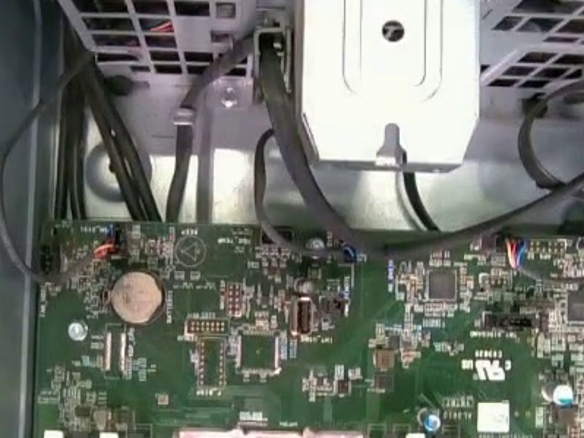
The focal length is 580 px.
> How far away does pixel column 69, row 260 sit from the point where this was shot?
About 22.6 centimetres.
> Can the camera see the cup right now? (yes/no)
No.
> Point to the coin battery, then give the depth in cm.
column 135, row 296, 22.2 centimetres
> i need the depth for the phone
I don't see a phone.
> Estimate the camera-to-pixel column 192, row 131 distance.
It's roughly 25.2 centimetres from the lens.
